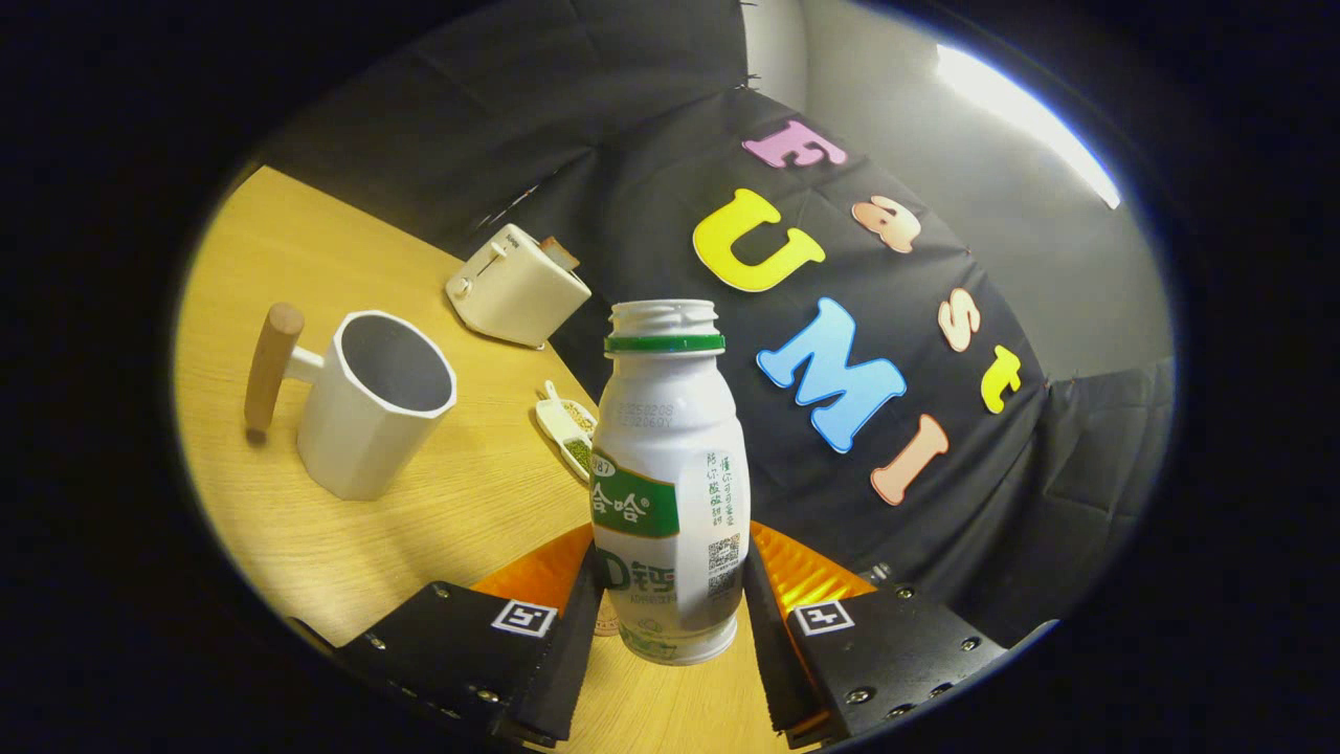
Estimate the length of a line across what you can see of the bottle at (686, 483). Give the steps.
Actual size ≈ 5.1 cm
Edges: (593, 483), (750, 483)
Apparent size = 750 - 593 = 157 px
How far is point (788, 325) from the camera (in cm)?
81.7
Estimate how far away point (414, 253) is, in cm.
50.4
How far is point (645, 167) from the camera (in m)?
0.86
